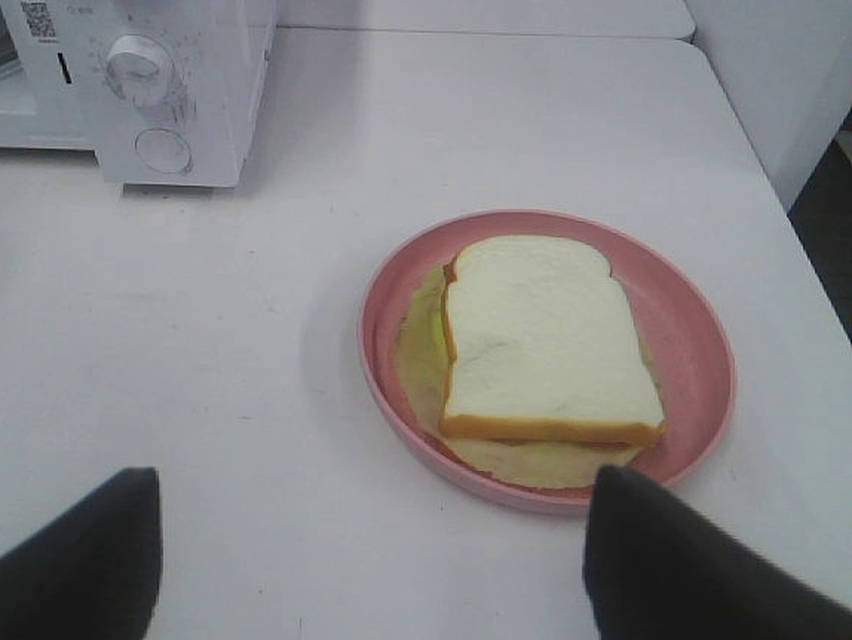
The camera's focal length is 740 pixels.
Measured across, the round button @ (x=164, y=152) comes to 3.5 centimetres.
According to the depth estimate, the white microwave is 43.6 centimetres from the camera.
